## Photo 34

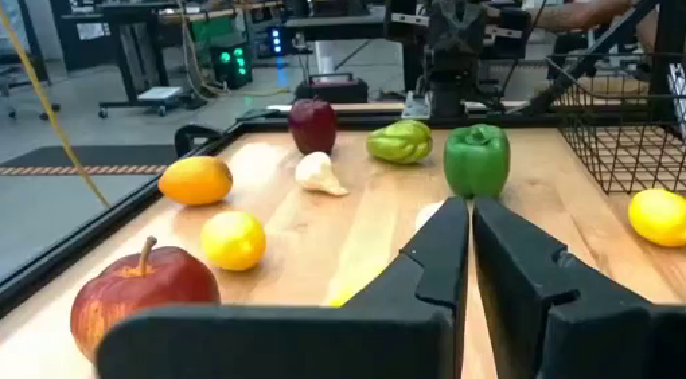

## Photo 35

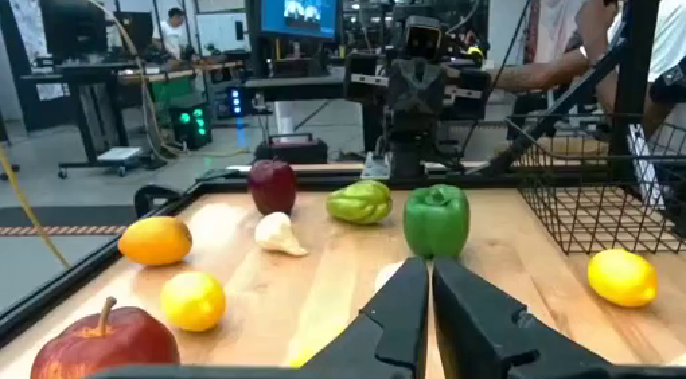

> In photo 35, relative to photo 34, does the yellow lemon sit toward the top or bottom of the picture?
bottom
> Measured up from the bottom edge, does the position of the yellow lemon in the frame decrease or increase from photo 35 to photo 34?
increase
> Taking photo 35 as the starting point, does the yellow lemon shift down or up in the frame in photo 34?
up
